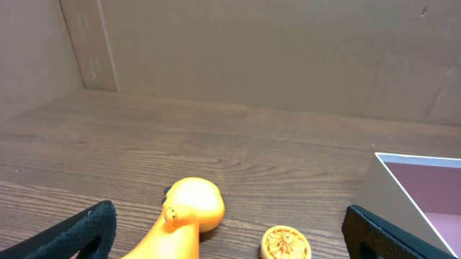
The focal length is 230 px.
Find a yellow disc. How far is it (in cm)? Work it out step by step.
Position in the image: (284, 242)
Opposite edges: (261, 242), (307, 242)
Apparent size = 307 - 261 = 46 px
Real size ≈ 4.9 cm
Distance = focal length × real size / apparent size = 230 × 4.9 / 46 = 24.5 cm
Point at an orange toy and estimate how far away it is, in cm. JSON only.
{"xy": [192, 211], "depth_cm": 23.1}
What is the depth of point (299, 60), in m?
0.541
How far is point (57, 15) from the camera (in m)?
0.569
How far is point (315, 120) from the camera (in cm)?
55.7
